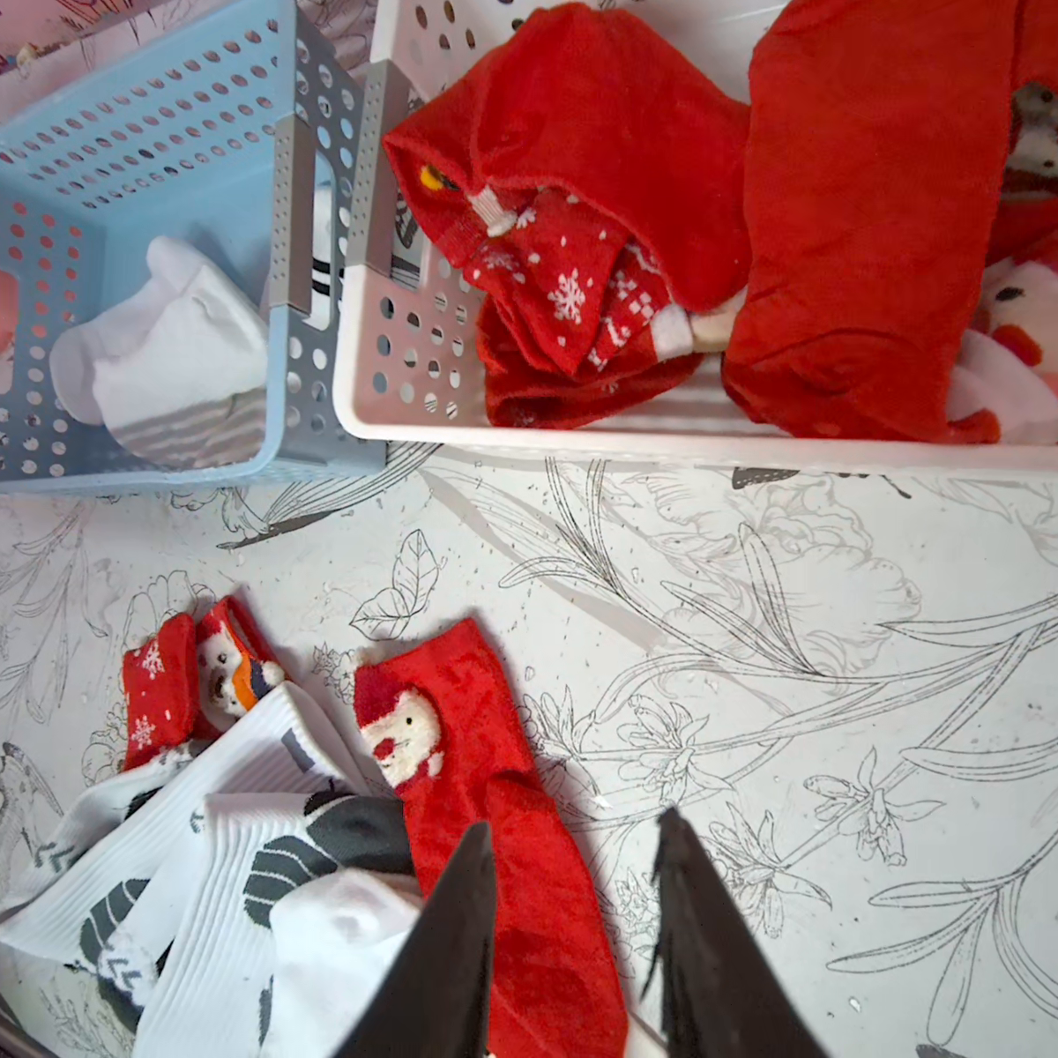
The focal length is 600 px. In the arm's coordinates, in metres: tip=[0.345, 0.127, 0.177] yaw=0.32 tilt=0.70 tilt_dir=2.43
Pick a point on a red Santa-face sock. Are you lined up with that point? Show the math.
Red Santa-face sock: at (434, 703)
Where the gripper would land if lowered straight down: (738, 699)
Offset right in the image ≈ -0.150 m
Offset up in the image ≈ -0.011 m
Image right, in the arm's axes = (cos(yaw), sin(yaw)) = (cos(0.32), sin(0.32)) = (0.949, 0.315)
Image up, in the arm's axes = (-sin(yaw), cos(yaw)) = (-0.315, 0.949)
Move = offset right · image right + offset up · image up = -0.150 · (0.949, 0.315) + (-0.011) · (-0.315, 0.949) = (-0.139, -0.058) m
Goal = tip + move = (0.345, 0.127) + (-0.139, -0.058) = (0.206, 0.069) m
Distance to move = √((-0.139)² + (-0.058)²) = 0.151 m
Lined up (within 0.02 m)? 0.151 ≥ 0.02, so no
